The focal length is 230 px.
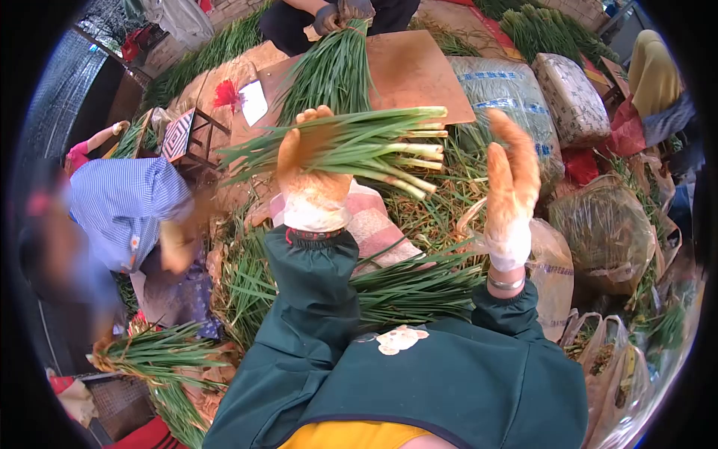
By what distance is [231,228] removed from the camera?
97.5cm

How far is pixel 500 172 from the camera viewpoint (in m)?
0.19

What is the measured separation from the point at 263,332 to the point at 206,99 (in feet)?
5.39

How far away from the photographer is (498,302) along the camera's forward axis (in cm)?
27.0

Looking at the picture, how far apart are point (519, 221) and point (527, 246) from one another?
0.05m

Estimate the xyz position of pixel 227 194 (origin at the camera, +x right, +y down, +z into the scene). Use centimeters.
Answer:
(-67.8, -14.7, 101.1)

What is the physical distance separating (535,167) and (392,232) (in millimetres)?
296

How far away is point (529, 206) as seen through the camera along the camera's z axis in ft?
0.62

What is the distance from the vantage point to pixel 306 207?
23.3 centimetres

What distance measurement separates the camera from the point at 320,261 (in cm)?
23.4

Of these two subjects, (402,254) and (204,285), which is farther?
(204,285)

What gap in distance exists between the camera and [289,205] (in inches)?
9.19

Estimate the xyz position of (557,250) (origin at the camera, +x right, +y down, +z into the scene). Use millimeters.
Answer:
(525, 72, 444)

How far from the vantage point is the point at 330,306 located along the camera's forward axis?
27.1 cm

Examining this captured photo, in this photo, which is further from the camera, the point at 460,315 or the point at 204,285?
the point at 204,285

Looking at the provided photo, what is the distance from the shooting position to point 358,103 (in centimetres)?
50.1

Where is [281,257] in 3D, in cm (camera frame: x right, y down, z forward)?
(-8.6, 3.6, 23.2)

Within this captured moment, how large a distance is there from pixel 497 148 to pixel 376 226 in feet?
0.89

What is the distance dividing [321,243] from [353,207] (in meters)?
0.19

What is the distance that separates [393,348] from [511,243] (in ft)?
0.59
